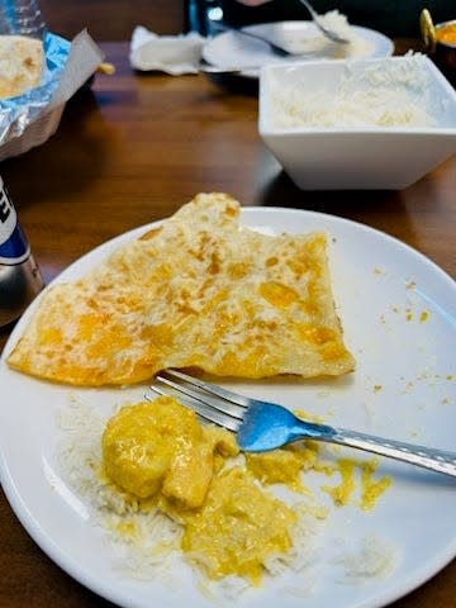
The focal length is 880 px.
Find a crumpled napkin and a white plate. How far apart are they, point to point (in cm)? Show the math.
Crumpled napkin: at (166, 52), depth ≈ 107.2 cm
White plate: at (294, 42), depth ≈ 108.5 cm
Offset across the image ≈ 15.8 cm
Depth offset = 108.5 − 107.2 = 1.3 cm
Straight-line distance = √(offset across the image² + depth offset²) = √(15.8² + 1.3²) = 15.9 cm
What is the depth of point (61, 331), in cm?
63.2
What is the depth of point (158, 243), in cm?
68.5
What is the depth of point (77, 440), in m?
0.567
